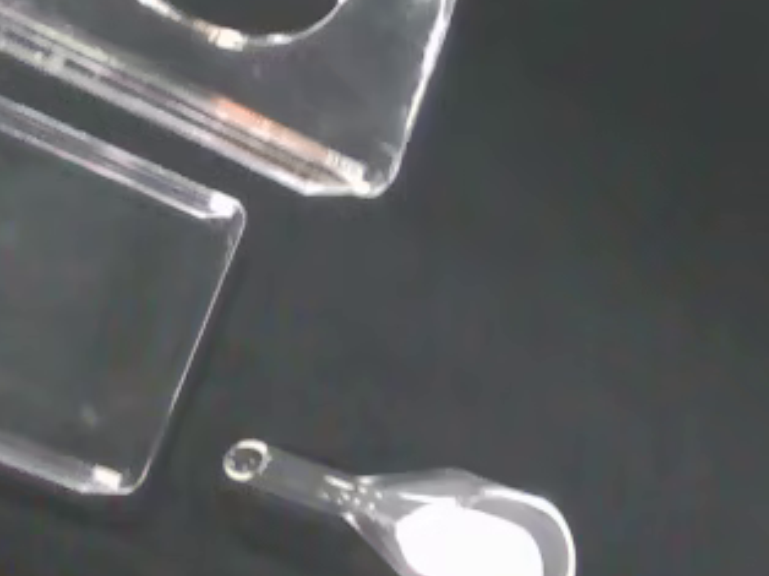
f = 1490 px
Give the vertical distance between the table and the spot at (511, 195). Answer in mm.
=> 0 millimetres
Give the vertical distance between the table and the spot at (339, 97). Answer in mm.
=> 173 millimetres
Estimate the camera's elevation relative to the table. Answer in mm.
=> 397 millimetres
